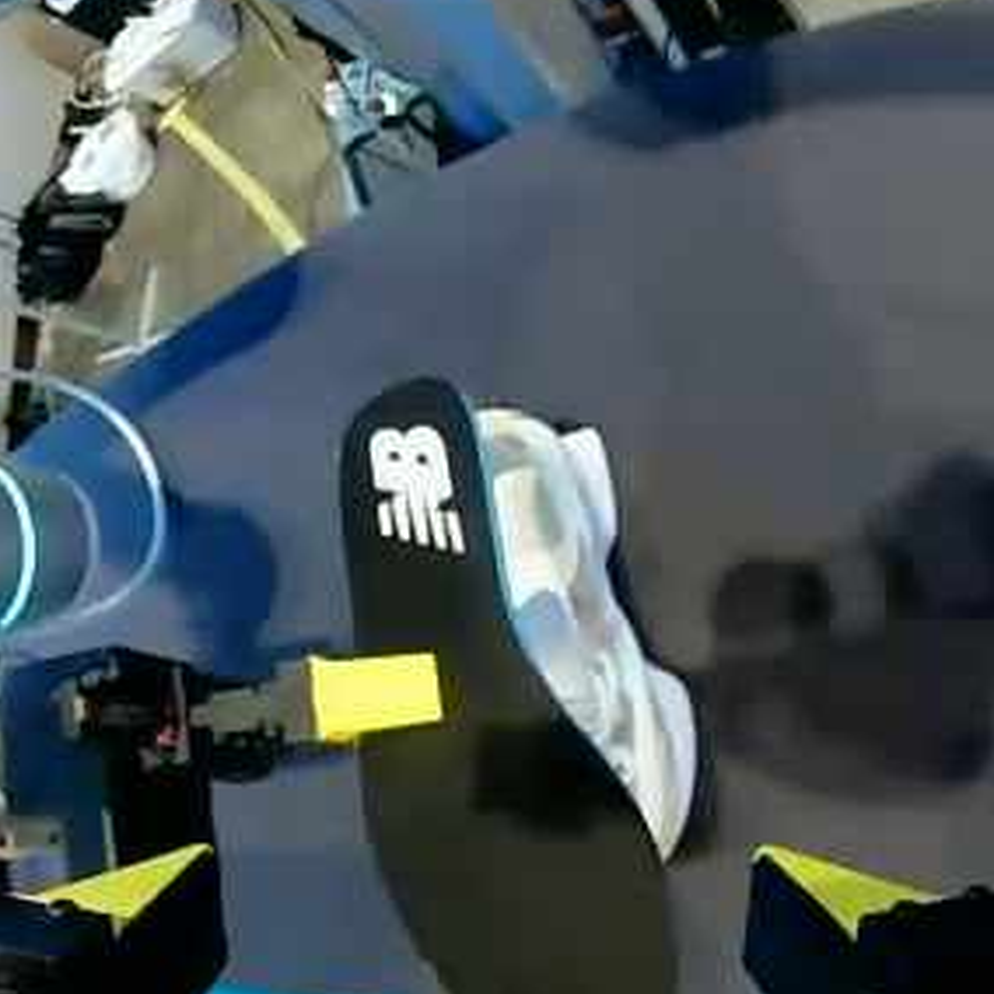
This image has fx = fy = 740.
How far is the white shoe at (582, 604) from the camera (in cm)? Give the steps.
Actual size ≈ 26.4 cm
Edge pixels: (518, 414), (668, 855)
Apparent size = √((668 − 518)² + (855 − 414)²) = 466 px
Depth = focal length × actual size / apparent size = 740 × 26.4 / 466 = 41.9 cm
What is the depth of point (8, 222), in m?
1.953
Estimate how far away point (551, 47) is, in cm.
72.1
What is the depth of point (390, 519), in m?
0.265
